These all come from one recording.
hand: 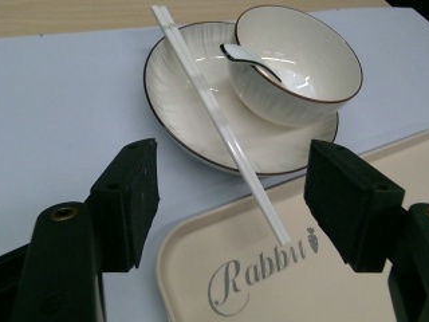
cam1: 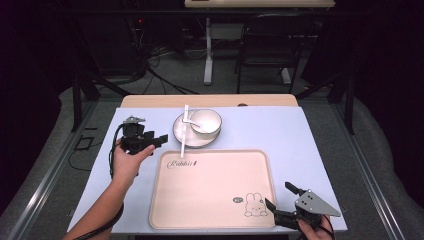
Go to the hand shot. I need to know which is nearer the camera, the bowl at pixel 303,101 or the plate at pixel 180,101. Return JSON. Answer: {"estimate": "bowl"}
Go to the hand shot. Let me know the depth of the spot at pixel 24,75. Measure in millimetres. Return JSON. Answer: {"estimate_mm": 251}
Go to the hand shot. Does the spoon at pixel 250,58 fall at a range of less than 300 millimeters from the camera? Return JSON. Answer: {"estimate": true}
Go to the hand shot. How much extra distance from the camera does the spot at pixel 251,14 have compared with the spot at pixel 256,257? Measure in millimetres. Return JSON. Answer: {"estimate_mm": 38}
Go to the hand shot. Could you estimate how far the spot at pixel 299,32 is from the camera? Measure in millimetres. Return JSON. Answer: {"estimate_mm": 274}
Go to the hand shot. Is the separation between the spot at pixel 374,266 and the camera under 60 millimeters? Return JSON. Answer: {"estimate": false}
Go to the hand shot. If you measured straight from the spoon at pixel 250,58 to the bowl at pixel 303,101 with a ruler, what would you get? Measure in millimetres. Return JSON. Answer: {"estimate_mm": 50}
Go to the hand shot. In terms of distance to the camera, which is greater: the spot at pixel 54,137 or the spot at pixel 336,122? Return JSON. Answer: {"estimate": "spot at pixel 336,122"}
